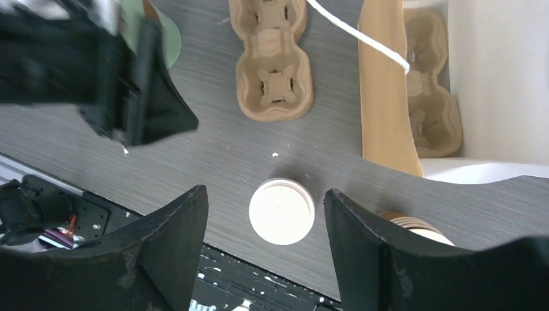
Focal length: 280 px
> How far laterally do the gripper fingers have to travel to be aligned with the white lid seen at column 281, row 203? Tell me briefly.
1.7 cm right, roughly.
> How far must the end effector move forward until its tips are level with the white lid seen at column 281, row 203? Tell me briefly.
Still 11.0 cm.
